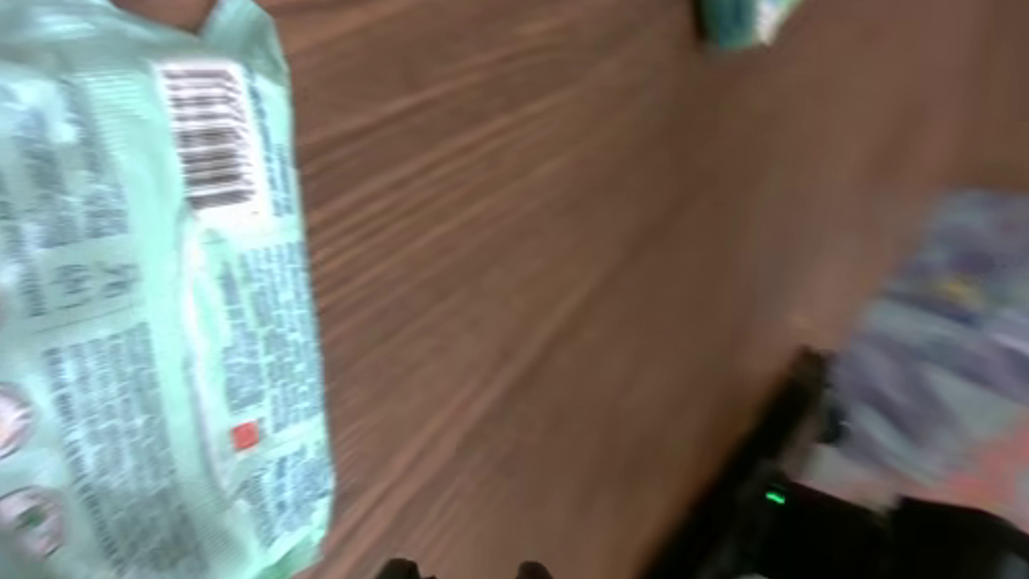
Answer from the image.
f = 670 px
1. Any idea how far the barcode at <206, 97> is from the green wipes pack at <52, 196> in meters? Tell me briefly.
About 0.03 metres apart.
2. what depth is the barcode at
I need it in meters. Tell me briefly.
The camera is 0.12 metres from the barcode.
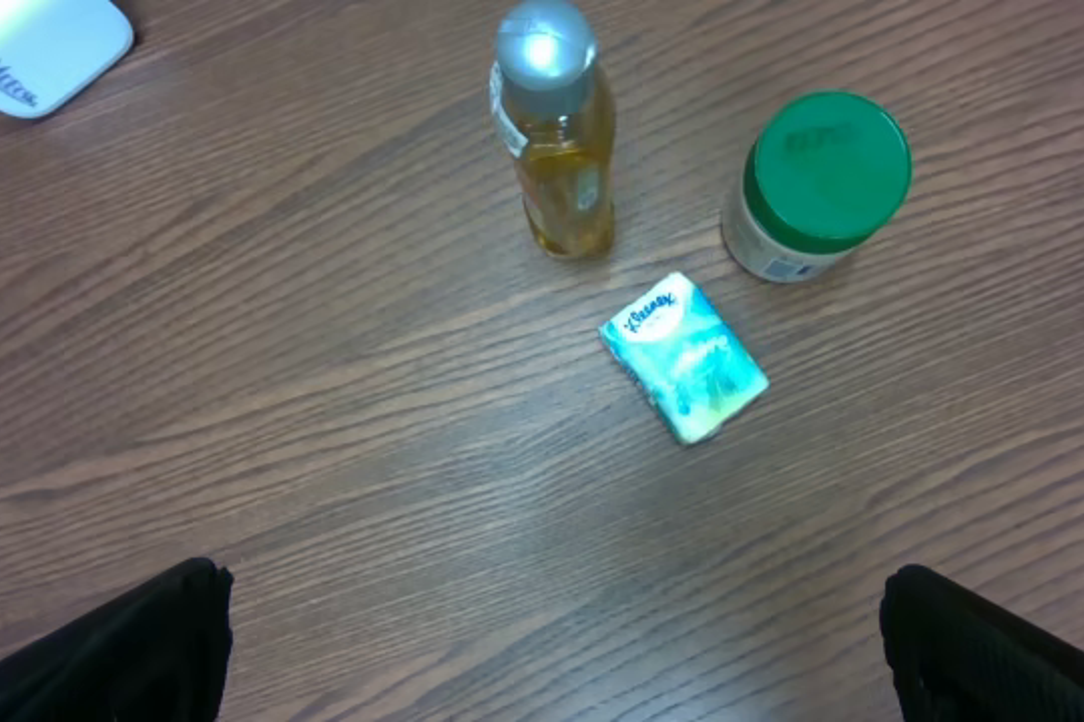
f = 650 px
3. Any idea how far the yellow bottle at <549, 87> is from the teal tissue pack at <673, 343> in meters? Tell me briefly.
About 0.15 metres apart.
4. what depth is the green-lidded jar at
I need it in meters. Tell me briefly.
The camera is 0.27 metres from the green-lidded jar.
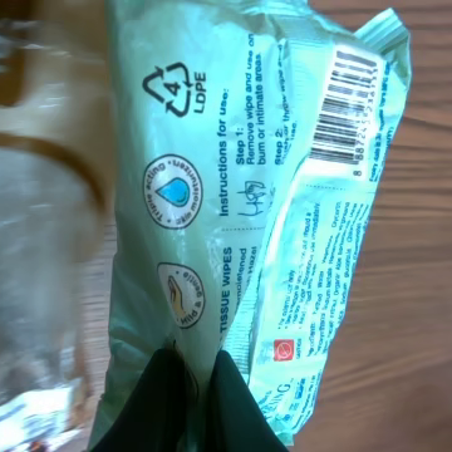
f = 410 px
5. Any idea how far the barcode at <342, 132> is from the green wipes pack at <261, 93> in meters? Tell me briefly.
About 0.02 metres apart.
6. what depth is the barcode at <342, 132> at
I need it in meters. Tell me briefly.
The camera is 0.08 metres from the barcode at <342, 132>.
